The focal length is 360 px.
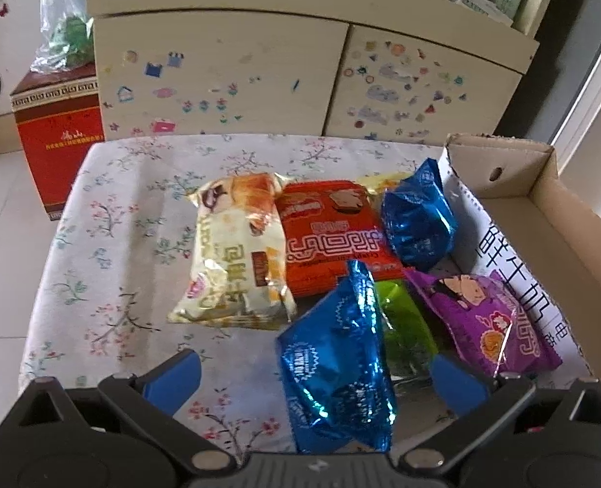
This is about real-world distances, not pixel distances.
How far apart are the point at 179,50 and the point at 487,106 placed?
1.319 feet

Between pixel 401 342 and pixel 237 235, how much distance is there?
0.114 metres

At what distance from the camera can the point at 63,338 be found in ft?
0.670

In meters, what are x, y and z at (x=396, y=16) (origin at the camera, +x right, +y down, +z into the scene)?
(0.100, -0.249, 0.329)

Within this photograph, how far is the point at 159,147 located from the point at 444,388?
0.365 metres

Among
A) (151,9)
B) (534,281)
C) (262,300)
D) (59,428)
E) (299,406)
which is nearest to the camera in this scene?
(59,428)

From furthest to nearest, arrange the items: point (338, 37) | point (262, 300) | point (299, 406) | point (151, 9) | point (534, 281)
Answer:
point (338, 37) → point (151, 9) → point (534, 281) → point (262, 300) → point (299, 406)

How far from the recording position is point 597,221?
12.27 inches

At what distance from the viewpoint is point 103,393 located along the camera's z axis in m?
0.078

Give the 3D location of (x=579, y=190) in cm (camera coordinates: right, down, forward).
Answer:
(44.7, -9.5, 45.5)

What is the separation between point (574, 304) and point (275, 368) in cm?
30.5

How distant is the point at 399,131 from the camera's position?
17.74 inches

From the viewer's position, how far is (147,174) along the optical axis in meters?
0.334

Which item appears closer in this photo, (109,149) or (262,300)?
(262,300)

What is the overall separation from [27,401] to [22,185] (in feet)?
2.888

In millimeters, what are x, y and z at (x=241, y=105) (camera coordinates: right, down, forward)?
(-67, -155, 383)

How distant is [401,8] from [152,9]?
255mm

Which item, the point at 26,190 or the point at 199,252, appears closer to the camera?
the point at 199,252

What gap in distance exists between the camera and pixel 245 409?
19.8cm

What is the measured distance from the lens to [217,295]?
0.193 m

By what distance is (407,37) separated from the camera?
350 mm

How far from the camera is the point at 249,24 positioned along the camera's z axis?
1.030 feet

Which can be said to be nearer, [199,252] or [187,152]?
[199,252]
